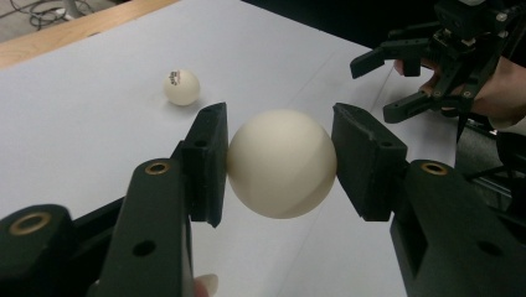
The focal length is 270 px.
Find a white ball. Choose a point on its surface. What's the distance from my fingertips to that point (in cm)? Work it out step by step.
Where the fingertips would meet: at (274, 136), depth ≈ 10.8 cm
White ball: at (181, 82), depth ≈ 28.4 cm
Forward = object depth - fingertip depth = 28.4 - 10.8 = 17.6 cm
Right of the fingertips ≈ -9.0 cm
Down from the fingertips ≈ -6.6 cm
Straight-line distance = √(forward² + right² + down²) = √(17.6² + (-9.0)² + (-6.6)²) = 20.8 cm
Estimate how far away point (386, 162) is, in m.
0.082
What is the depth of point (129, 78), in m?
0.332
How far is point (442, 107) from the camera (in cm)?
25.2
